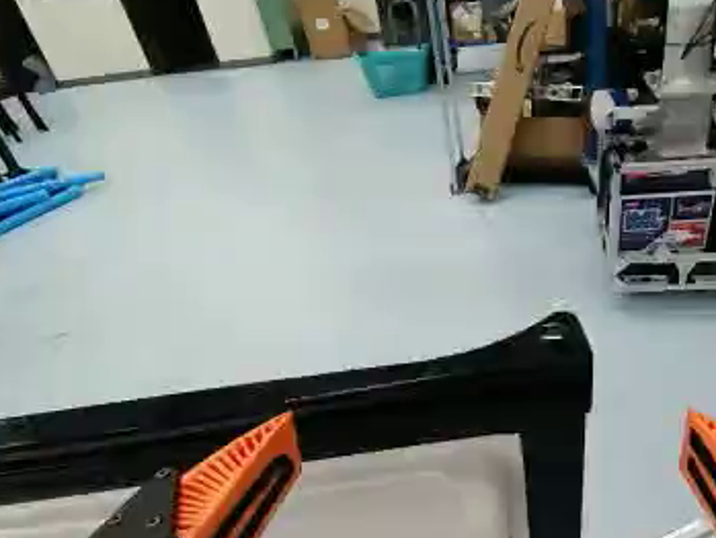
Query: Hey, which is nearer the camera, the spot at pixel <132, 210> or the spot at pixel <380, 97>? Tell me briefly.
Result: Going with the spot at pixel <132, 210>.
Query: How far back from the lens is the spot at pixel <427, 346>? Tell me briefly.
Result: Its depth is about 1.46m.
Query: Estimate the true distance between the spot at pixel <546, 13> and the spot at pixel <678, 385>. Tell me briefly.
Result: Approximately 1.50m.
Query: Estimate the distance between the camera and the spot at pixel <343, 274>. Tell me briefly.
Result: Looks like 1.95m.
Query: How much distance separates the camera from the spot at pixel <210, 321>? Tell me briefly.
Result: Around 1.87m.
